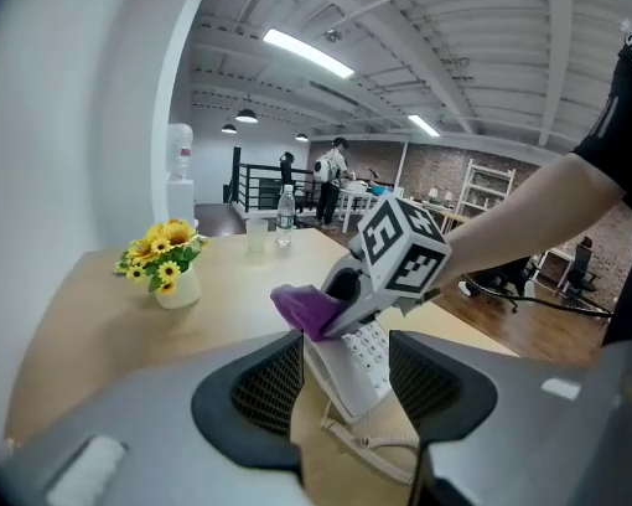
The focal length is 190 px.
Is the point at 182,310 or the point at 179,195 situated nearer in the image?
the point at 182,310

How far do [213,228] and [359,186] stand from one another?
8.771ft

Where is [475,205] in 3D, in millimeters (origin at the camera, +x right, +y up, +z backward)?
(3517, 1052, -3202)

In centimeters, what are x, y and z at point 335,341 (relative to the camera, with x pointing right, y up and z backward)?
(2.7, -13.9, -27.7)

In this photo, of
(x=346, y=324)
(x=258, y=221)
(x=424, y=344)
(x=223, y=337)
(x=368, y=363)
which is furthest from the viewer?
(x=258, y=221)

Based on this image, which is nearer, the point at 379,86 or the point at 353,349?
the point at 353,349

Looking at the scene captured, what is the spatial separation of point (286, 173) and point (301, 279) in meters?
2.425

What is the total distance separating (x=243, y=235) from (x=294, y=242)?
22.3 centimetres

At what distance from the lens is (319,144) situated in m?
5.685

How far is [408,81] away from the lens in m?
2.215

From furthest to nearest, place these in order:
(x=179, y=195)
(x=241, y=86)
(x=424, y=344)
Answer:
(x=241, y=86) > (x=179, y=195) > (x=424, y=344)

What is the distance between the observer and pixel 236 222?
325.9 cm

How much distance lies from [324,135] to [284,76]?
2.865m

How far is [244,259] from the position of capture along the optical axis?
613mm

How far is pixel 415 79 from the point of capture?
2093 millimetres

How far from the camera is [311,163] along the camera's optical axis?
19.156 feet

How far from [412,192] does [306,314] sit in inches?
206.28

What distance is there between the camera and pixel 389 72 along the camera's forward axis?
2.157 metres

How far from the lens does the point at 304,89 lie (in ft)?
11.101

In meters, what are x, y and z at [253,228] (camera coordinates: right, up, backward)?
(-0.223, 0.084, -0.658)

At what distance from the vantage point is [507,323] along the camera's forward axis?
4.621ft

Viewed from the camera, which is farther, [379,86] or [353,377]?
[379,86]

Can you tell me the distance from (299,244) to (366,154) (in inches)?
222.58
